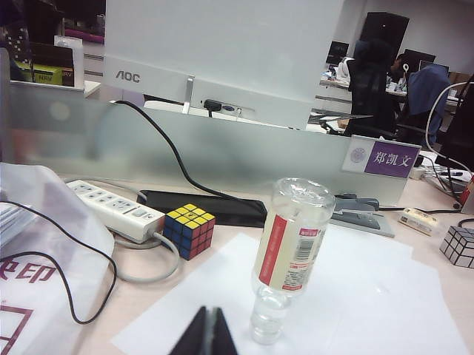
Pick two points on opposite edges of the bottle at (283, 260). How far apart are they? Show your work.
Actual span ≈ 5.9 cm
Opposite edges: (257, 254), (311, 268)
Span in pixels = √((311 - 257)² + (268 - 254)²) = 56 px
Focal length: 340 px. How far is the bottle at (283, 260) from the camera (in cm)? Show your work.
Distance from the camera = focal length × actual span / span in pixels = 340 × 5.9 / 56 = 35.8 cm
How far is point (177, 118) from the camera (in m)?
0.68
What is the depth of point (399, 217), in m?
0.81
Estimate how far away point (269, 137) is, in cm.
73.5
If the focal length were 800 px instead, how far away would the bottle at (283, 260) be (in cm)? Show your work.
Distance from the camera = focal length × actual span / span in pixels = 800 × 5.9 / 56 = 84.3 cm
